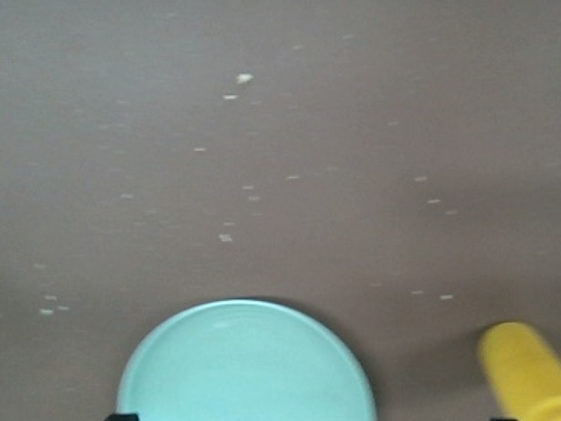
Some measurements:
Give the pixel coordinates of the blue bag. I can't find the blue bag in this picture.
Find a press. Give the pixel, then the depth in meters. I can't answer that: there isn't a press in the photo.
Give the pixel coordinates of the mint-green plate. 248,415
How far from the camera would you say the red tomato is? I don't see the red tomato anywhere in the frame.
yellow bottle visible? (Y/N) Y
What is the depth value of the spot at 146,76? 0.467 m
